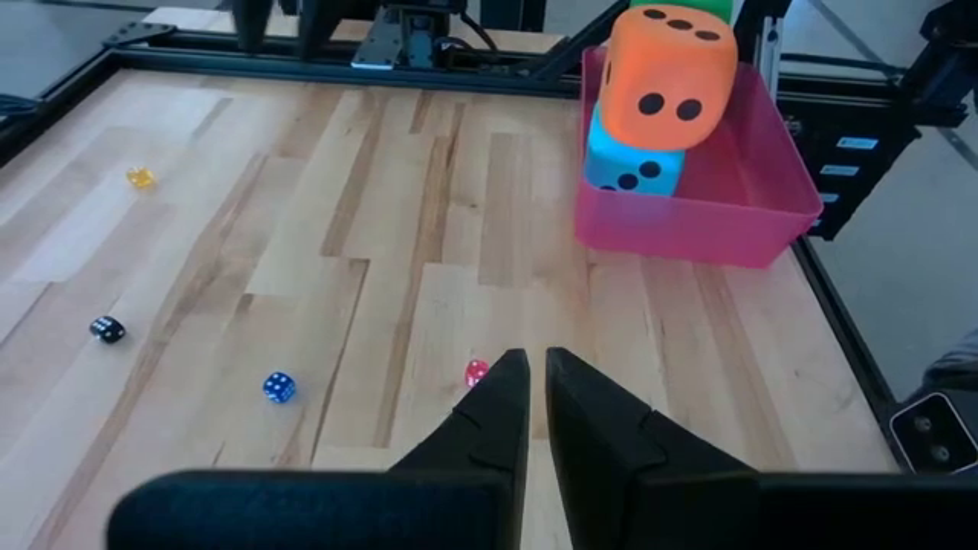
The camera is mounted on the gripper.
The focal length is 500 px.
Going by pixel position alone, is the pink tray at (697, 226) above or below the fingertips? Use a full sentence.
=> The pink tray at (697, 226) appears above the fingertips in the photo.
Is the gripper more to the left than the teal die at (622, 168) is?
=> Yep
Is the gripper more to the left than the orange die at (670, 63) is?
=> Yep
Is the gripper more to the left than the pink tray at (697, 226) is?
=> Yep
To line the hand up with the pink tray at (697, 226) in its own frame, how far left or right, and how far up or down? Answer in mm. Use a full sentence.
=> The gripper should go 145 millimeters to the right and 36 millimeters down.
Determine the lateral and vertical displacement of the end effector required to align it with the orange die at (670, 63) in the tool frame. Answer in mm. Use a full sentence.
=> It's 106 millimeters to the right and 79 millimeters up in the gripper's frame.
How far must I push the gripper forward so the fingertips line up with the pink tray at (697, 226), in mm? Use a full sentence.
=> Projected onto the approach axis, the distance from the fingertips to the pink tray at (697, 226) comes to 273 millimeters.
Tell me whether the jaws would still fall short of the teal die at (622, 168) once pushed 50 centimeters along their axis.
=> Nope
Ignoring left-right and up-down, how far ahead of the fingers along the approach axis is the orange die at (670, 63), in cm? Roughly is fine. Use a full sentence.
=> Along the tool axis, the orange die at (670, 63) sits beyond the tool tip by 26 centimeters.
